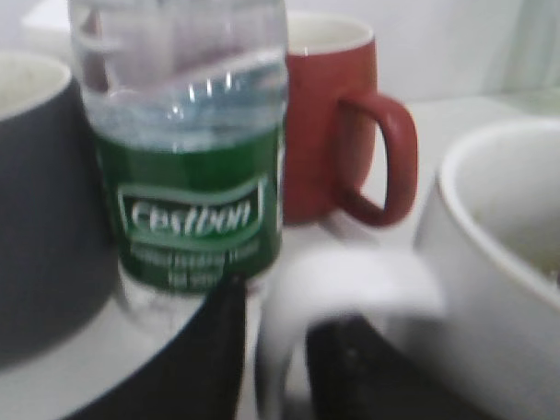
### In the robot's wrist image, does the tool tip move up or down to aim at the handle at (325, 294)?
Up.

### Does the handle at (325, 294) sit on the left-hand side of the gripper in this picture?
No.

